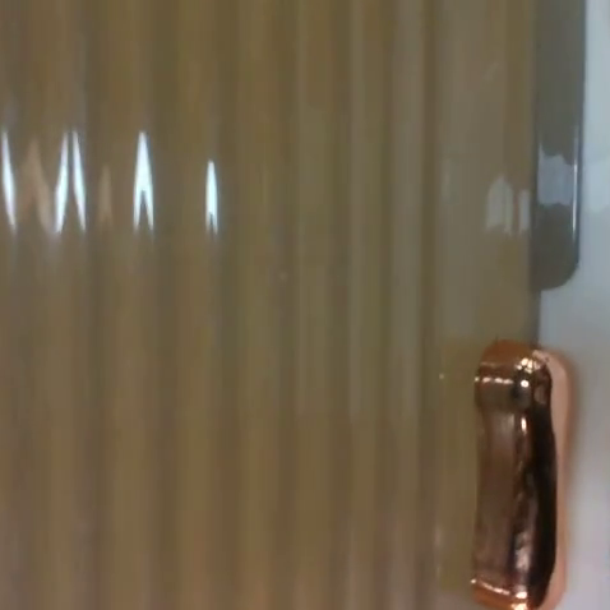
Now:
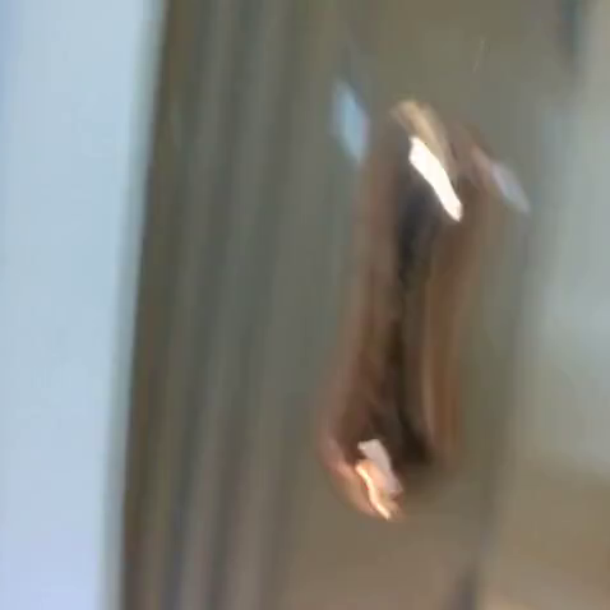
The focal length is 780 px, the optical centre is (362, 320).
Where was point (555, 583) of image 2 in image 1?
out of view
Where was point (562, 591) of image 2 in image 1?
out of view
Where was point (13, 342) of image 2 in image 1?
out of view
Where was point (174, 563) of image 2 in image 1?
out of view
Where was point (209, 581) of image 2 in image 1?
out of view
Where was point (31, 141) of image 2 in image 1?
out of view
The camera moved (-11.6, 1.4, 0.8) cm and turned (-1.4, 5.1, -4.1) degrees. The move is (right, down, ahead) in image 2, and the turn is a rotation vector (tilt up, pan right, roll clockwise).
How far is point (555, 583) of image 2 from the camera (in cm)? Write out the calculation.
Same point in image 1: out of view, so can't triangulate
Depth by eye ~ 33.0 cm
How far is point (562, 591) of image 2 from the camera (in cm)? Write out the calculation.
Same point in image 1: out of view, so can't triangulate
Depth by eye ~ 32.9 cm
